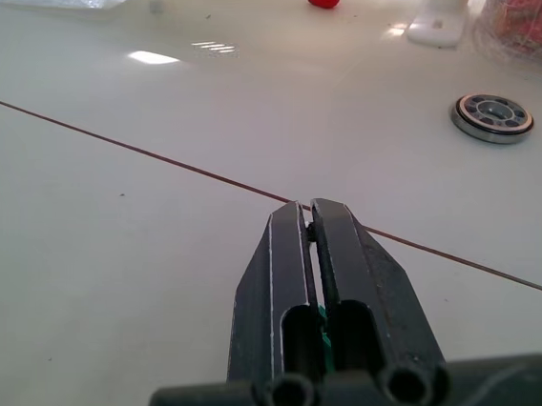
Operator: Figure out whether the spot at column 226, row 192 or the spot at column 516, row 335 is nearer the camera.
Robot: the spot at column 516, row 335
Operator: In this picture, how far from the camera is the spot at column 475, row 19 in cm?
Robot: 36.9 centimetres
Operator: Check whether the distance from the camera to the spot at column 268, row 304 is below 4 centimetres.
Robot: no
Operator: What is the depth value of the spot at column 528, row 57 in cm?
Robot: 32.4 centimetres
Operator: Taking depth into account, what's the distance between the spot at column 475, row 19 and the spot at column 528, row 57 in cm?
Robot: 7.6 centimetres
